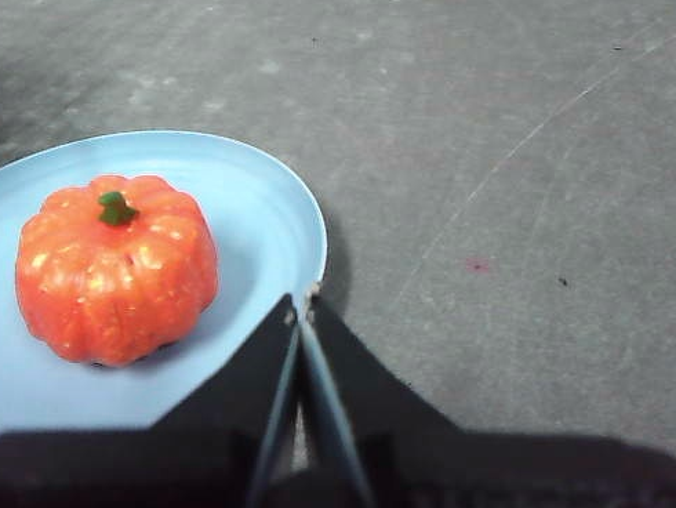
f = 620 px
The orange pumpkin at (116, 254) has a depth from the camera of 22.9 cm.
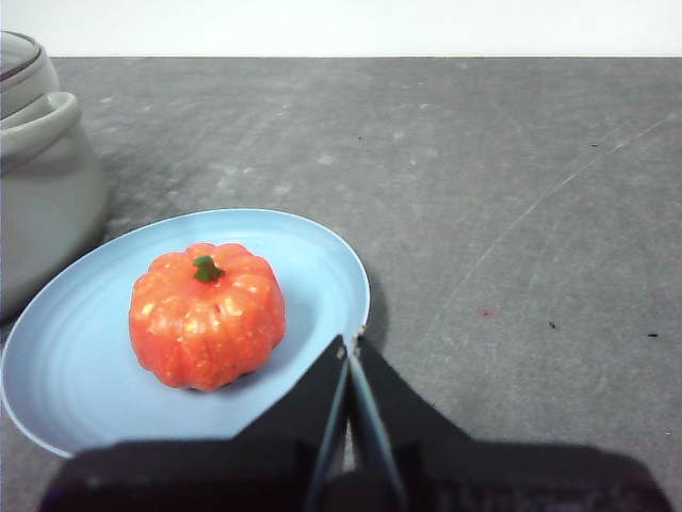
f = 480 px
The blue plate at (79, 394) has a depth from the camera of 25.5 cm.
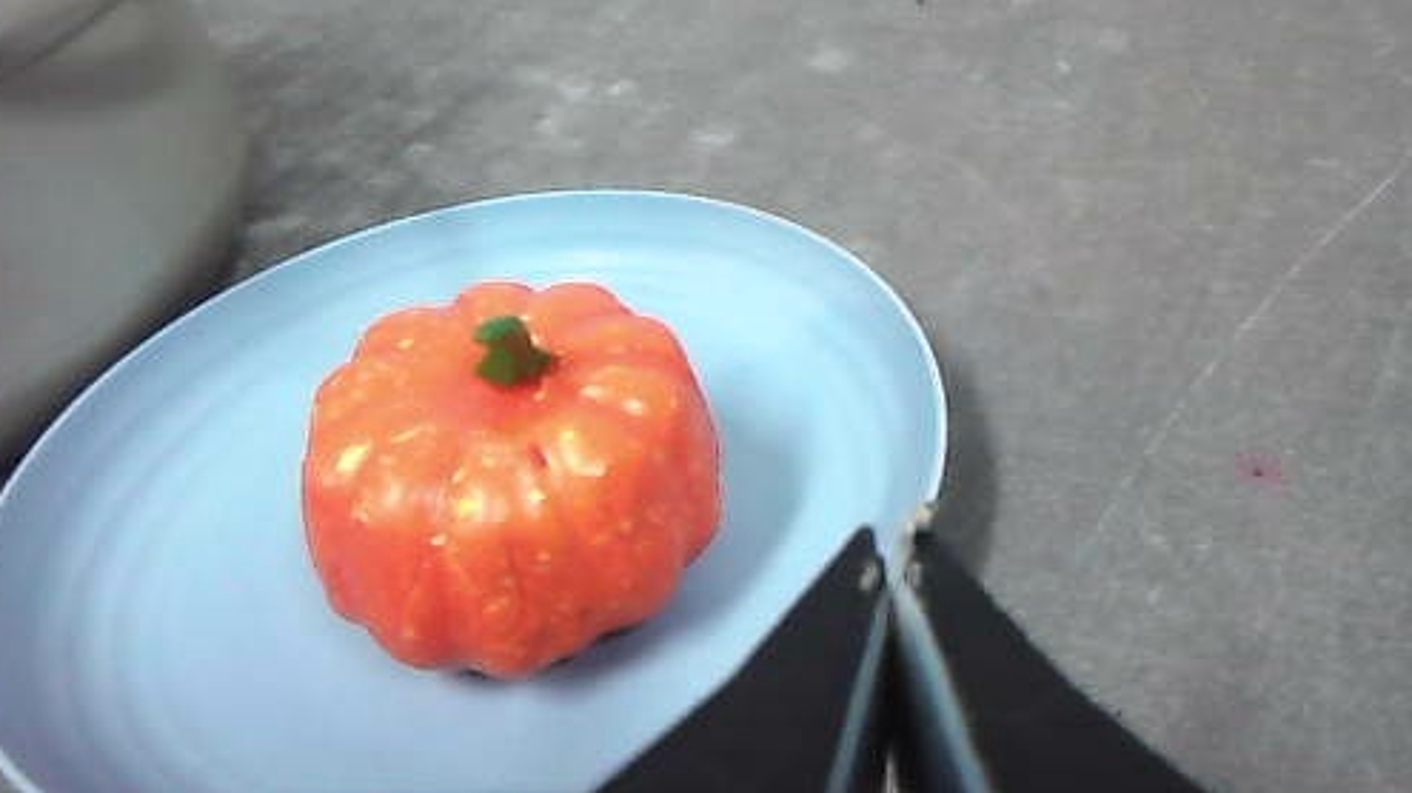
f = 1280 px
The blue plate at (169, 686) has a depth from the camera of 25.5 cm.
